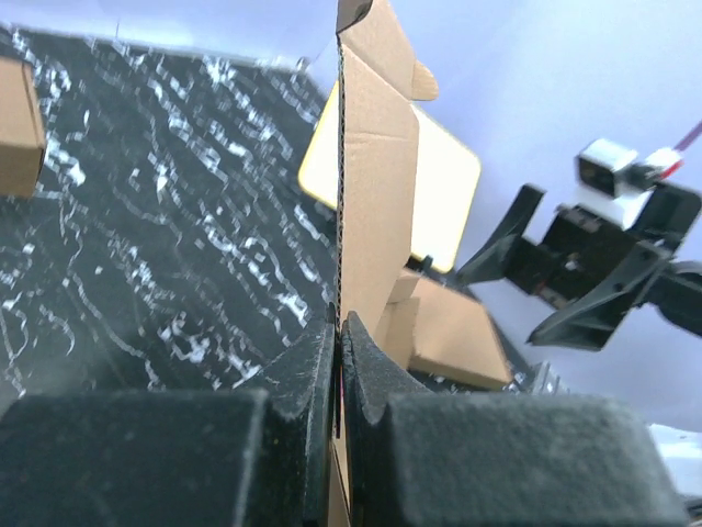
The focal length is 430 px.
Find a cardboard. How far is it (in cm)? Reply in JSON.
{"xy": [23, 139], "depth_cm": 30.7}
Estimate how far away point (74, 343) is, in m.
0.302
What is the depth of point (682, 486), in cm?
43.3
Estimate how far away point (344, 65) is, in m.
0.129
